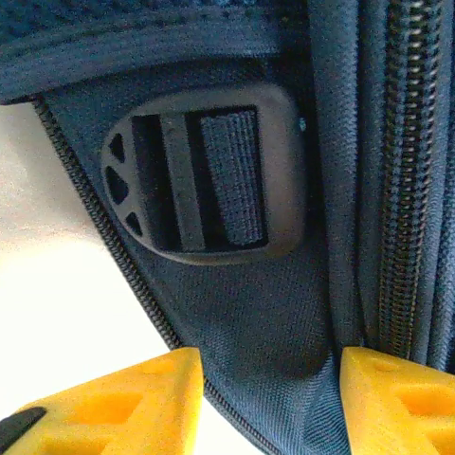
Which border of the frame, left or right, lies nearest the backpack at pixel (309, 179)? Right
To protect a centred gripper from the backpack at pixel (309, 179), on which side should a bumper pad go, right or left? Right
